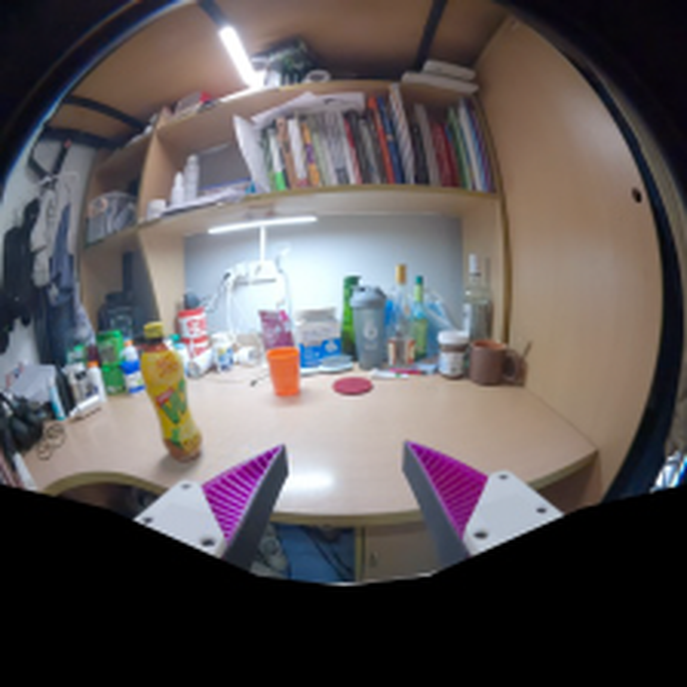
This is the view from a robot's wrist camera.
Has the pale wooden desk seen at (x=345, y=455) got more than 70 cm of space between it and the camera?
No
From this vantage point, how far off is the spot at pixel (x=164, y=305) (centimeters)?
About 72.0 cm from the camera.
Kindly provide the distance between the pale wooden desk seen at (x=345, y=455) and the spot at pixel (x=164, y=305). Report lengths in centimeters.
Around 74.3 cm.
Which is nearer to us in this shot, the spot at pixel (x=547, y=345) or the spot at pixel (x=130, y=302)?
The spot at pixel (x=547, y=345) is the nearer one.
So how much further back is the spot at pixel (x=510, y=207) than the spot at pixel (x=504, y=427), then (centimeters)?
Looks like 11.2 cm.
